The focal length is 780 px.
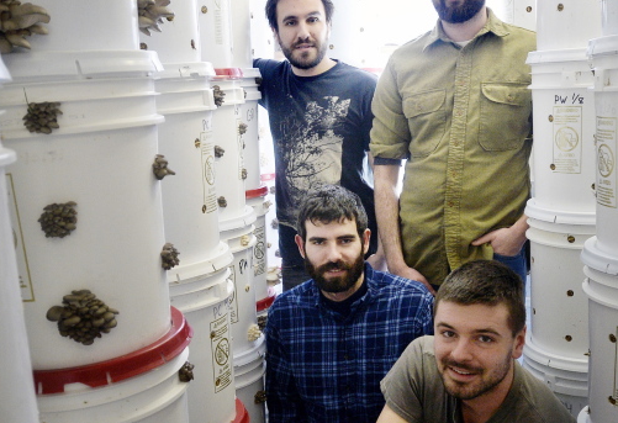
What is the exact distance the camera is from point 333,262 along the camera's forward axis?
2.34 m

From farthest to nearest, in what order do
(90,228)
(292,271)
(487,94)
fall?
(292,271) → (487,94) → (90,228)

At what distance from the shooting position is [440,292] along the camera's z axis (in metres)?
1.85

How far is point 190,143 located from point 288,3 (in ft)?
4.21

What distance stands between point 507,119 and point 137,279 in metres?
1.65

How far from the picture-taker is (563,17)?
7.32 feet

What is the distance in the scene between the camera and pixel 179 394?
1.55m

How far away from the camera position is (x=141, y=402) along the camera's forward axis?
1466 mm

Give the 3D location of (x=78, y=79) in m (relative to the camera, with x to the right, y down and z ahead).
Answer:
(-0.38, -0.22, 1.37)

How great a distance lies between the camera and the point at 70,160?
138 cm

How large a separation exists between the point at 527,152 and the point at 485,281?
1.09m

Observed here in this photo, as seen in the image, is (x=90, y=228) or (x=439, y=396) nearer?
(x=90, y=228)

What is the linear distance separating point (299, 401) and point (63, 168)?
131 centimetres

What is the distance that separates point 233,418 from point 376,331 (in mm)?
516

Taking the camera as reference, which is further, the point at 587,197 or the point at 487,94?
the point at 487,94

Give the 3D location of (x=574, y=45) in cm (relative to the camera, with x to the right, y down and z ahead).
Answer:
(76, -47, 222)

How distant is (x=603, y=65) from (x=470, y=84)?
1096 millimetres

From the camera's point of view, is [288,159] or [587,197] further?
[288,159]

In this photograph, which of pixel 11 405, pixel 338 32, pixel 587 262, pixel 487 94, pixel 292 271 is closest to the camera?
pixel 11 405

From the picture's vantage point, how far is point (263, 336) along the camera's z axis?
2763 millimetres

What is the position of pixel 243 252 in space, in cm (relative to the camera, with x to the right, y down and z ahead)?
(-21, 13, 252)

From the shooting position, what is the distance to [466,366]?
1.76m

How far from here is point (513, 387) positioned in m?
1.83
